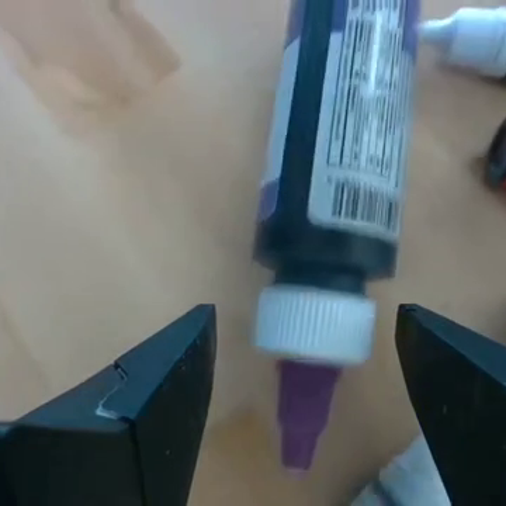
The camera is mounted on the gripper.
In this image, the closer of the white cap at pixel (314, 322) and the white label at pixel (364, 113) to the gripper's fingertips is the white cap.
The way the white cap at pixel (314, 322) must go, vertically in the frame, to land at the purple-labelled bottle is up.
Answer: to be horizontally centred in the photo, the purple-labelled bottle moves left.
